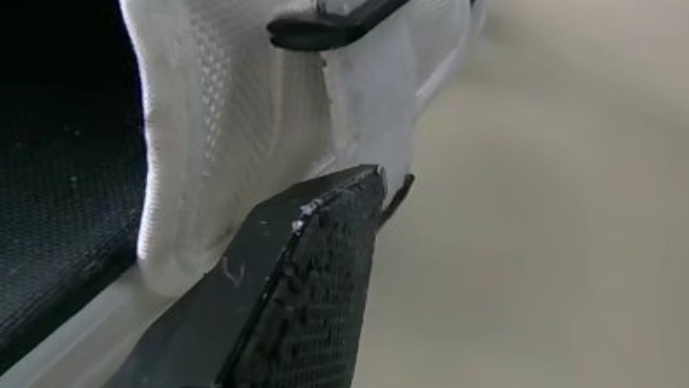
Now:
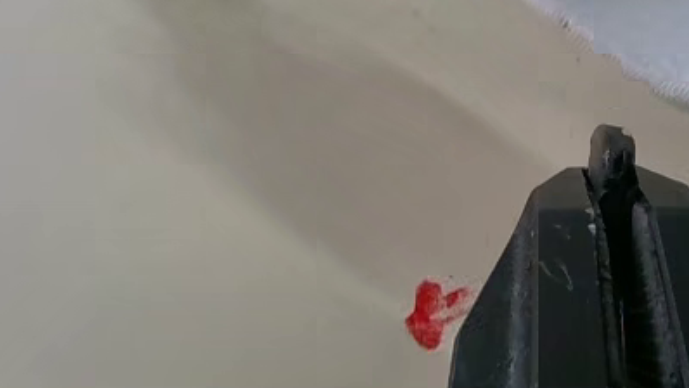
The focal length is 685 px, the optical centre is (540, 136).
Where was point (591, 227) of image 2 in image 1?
on the gripper
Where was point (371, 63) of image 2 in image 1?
out of view
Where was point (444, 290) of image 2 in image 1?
out of view
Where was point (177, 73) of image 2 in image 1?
out of view
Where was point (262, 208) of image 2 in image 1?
out of view
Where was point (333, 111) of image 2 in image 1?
out of view
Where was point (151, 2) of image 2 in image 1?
out of view
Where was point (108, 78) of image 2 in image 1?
out of view
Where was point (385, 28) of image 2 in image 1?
out of view
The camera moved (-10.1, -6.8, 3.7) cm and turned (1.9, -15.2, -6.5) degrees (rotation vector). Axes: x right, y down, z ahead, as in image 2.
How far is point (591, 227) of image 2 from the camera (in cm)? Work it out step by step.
Same point in image 1: it moves with the camera, so can't triangulate
Depth ≈ 7.5 cm
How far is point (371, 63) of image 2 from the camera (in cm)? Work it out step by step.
Same point in image 1: out of view, so can't triangulate
Depth ≈ 16.8 cm
